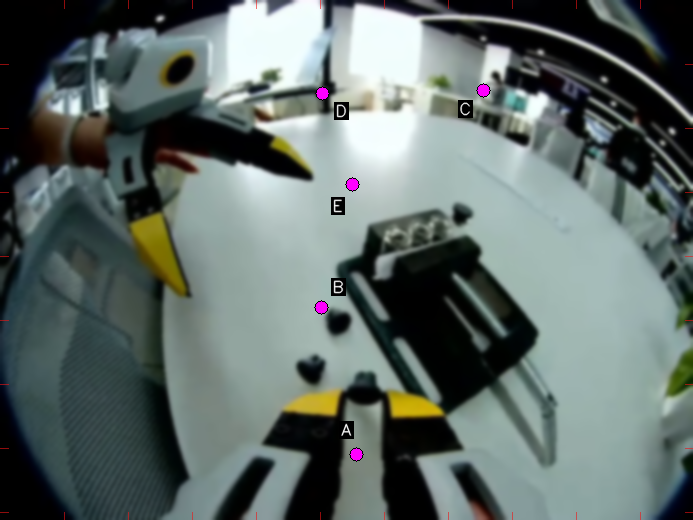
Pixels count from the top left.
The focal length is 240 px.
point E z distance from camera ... 33.8 cm.
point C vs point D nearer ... Point D.
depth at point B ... 19.2 cm.
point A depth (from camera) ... 11.4 cm.
